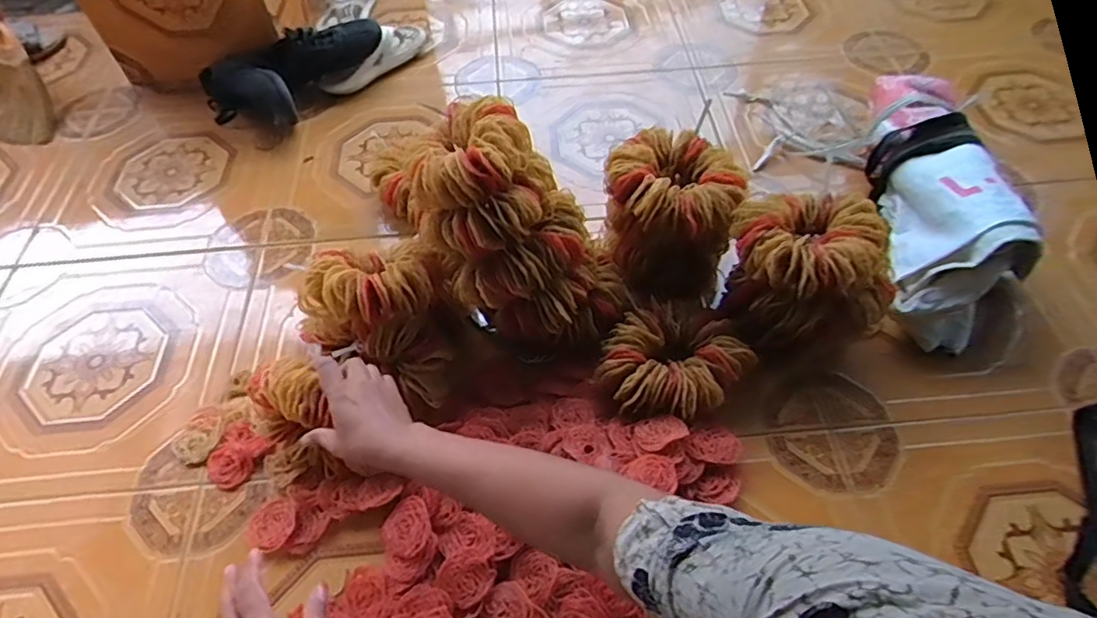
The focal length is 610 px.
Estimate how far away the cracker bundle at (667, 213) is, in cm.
83.4
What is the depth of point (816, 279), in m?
0.69
